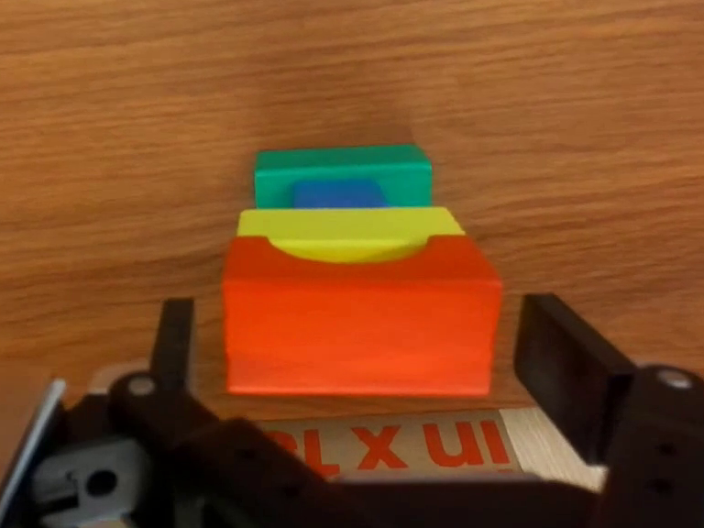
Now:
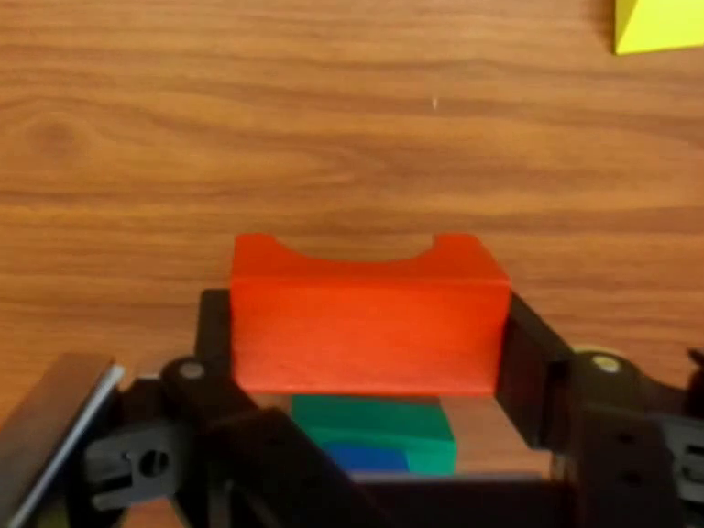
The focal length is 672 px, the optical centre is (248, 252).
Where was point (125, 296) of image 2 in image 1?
[67, 75]
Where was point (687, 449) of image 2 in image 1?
on the gripper
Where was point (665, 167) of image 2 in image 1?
out of view
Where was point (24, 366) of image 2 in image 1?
out of view
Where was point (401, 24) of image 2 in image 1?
out of view
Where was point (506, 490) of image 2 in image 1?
on the gripper
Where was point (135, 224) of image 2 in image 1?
out of view
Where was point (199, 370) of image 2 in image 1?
on the gripper
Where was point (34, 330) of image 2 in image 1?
out of view
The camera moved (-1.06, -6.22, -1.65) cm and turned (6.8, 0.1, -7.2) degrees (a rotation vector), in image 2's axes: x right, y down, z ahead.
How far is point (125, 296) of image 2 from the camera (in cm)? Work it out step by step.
Same point in image 1: (67, 75)
Lens distortion: small
Without the rotation = (67, 75) rotated by (-6.8, -0.1, 7.2) degrees = (88, 137)
Parallax in y = 137 - 296 = -159 px
Pixels from centre = 137 - 252 = -115 px
Depth = (focal length × move down - pixels from centre × move ahead) / parallax = (672 × (-6.22) - (-115) × (-1.65)) / (-159) = (-4179.84 - 189.75) / (-159) = -4369.59 / (-159) = 27.5 cm
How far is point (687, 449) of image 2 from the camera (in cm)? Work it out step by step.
Same point in image 1: it moves with the camera, so can't triangulate
Depth by eye ≈ 11.6 cm
